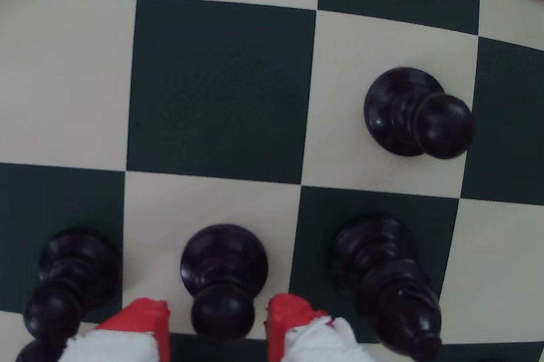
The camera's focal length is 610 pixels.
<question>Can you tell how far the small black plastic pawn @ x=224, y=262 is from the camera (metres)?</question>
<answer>I'd say 0.120 m.</answer>
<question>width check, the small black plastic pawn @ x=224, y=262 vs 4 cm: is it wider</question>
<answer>No.</answer>
